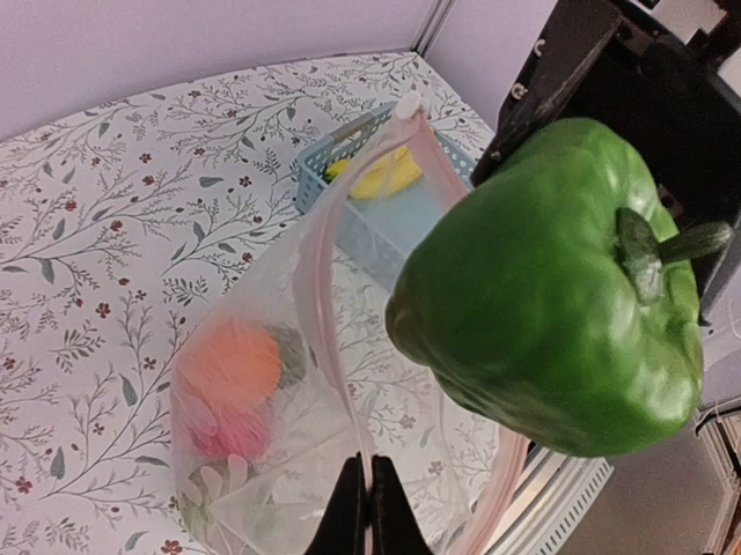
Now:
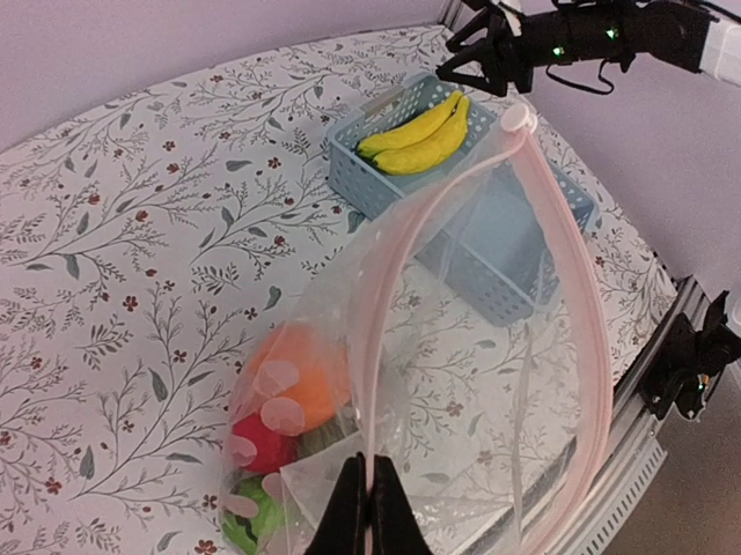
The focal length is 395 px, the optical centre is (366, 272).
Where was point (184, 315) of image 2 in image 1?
[155, 324]
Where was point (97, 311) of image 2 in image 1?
[71, 316]
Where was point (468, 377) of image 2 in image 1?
[420, 392]
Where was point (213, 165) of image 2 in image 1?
[187, 180]
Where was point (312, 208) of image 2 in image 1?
[279, 227]
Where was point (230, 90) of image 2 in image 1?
[207, 107]
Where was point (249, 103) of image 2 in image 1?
[224, 121]
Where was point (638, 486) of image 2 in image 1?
[585, 498]
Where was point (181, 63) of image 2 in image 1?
[161, 75]
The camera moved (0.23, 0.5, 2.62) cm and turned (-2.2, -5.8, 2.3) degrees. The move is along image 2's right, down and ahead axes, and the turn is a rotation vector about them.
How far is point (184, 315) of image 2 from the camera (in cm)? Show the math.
Same point in image 1: (155, 324)
Lens distortion: too large to triangulate
Depth by eye ≈ 36.3 cm
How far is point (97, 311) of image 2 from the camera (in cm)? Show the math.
Same point in image 1: (71, 316)
Lens distortion: too large to triangulate
Depth by eye ≈ 34.1 cm
